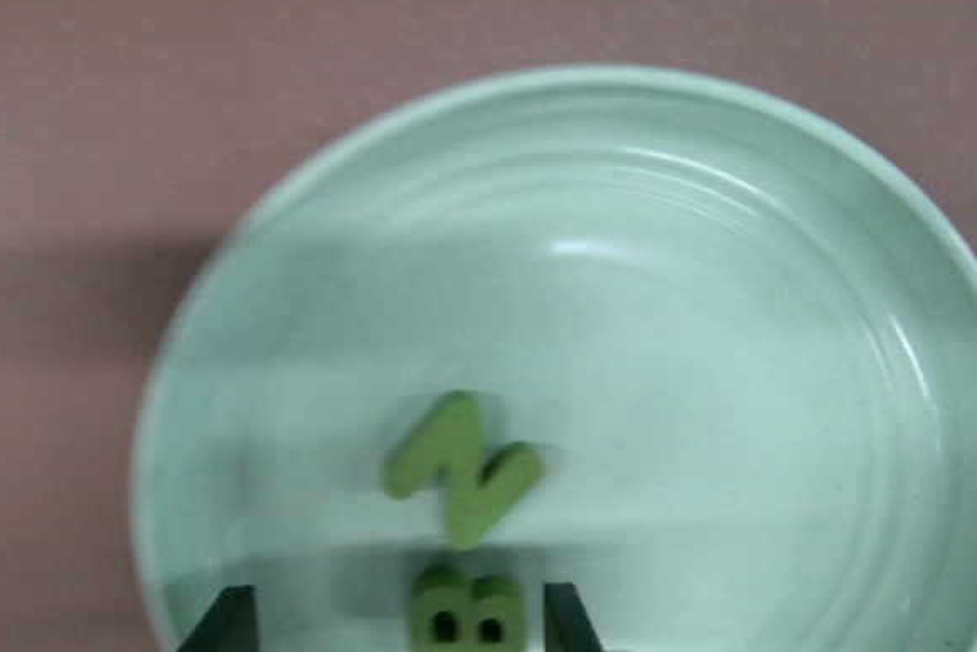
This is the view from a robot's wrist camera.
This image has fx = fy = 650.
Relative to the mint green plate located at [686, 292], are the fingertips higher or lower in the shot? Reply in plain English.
The fingertips are lower in the shot.
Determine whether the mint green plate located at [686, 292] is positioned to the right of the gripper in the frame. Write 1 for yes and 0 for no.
1
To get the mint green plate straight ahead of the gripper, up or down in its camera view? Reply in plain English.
The answer is up.
